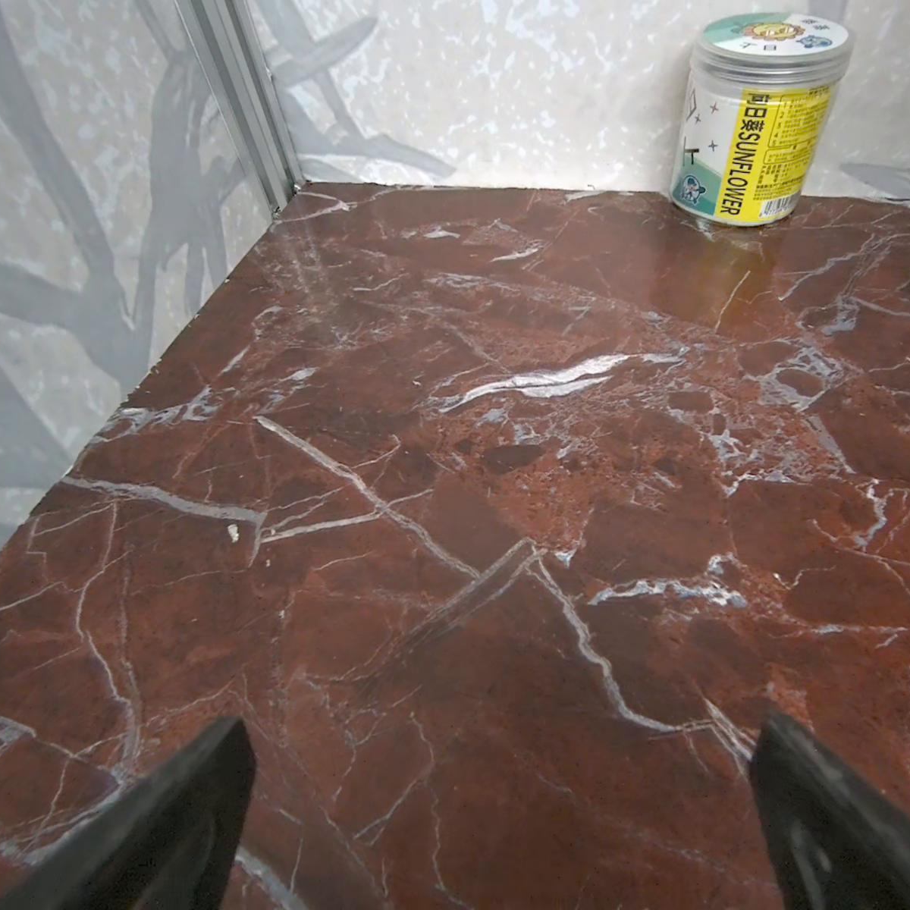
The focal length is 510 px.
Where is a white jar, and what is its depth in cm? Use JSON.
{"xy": [768, 61], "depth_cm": 26.7}
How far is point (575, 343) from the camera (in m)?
0.271
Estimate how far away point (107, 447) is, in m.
0.248
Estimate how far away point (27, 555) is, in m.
0.213
